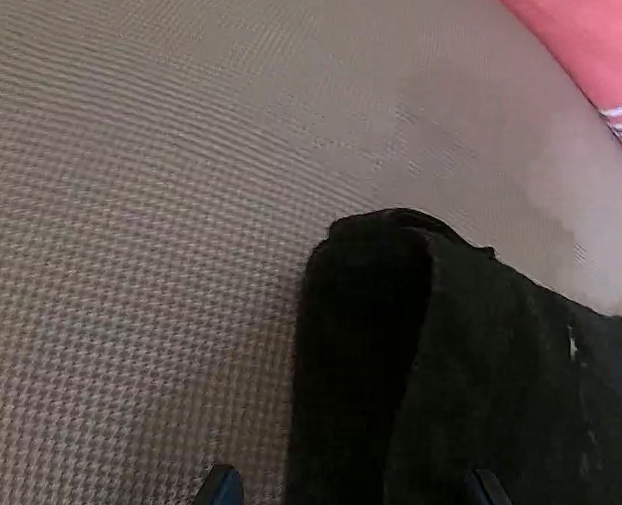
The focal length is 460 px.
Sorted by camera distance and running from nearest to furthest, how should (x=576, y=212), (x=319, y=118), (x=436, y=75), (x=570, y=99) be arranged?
(x=319, y=118) → (x=436, y=75) → (x=576, y=212) → (x=570, y=99)

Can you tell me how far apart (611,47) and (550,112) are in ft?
0.499

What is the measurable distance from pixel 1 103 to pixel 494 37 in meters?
0.353

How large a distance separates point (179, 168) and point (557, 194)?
0.832 ft

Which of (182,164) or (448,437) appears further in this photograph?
(182,164)

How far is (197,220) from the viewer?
0.131m

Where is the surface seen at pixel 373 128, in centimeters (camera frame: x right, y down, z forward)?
(2.5, -5.3, 18.9)

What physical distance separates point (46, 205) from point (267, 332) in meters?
0.072

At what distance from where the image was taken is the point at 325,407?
0.413 feet

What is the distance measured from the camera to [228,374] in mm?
119

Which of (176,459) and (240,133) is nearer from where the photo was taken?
(176,459)

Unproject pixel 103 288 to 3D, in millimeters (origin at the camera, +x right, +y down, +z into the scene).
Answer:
(-53, 7, 109)

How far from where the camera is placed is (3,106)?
109mm

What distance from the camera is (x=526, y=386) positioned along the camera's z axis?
5.37 inches

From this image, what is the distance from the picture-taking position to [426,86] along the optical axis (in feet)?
0.755

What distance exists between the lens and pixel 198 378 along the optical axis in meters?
0.114

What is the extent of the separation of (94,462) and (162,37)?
0.455 feet

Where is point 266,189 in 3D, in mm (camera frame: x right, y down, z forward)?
(-14, -21, 148)

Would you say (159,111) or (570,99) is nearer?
(159,111)

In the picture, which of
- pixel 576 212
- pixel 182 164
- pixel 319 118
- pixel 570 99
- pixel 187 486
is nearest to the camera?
pixel 187 486

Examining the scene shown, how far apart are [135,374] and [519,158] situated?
25.1cm

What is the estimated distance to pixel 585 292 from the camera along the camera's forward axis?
25.6 cm

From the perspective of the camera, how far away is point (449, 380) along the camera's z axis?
11.8 centimetres
